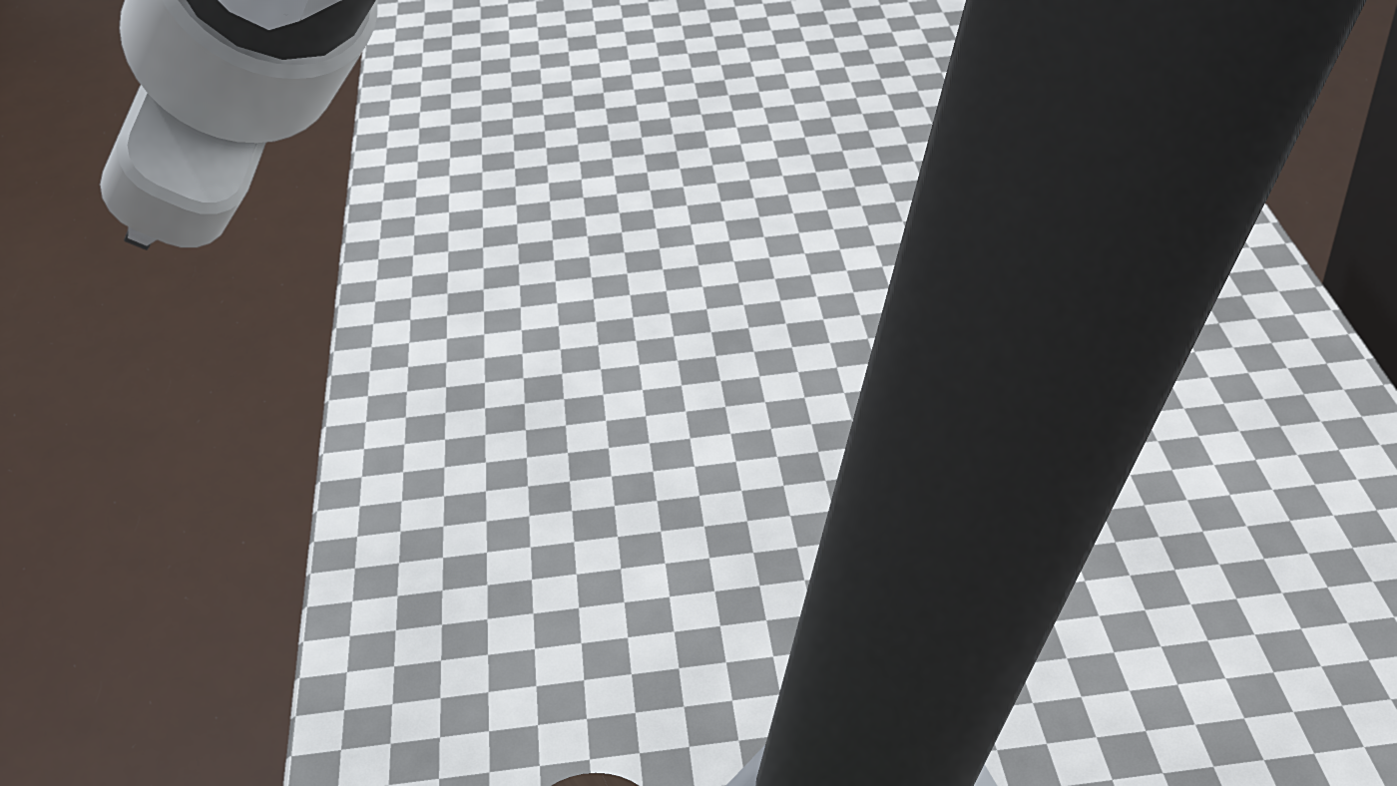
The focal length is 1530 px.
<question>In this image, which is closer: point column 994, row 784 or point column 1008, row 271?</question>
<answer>point column 1008, row 271</answer>
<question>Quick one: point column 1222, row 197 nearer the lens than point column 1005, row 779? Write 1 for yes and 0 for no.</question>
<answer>1</answer>
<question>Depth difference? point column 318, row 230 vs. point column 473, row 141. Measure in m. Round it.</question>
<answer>1.19</answer>
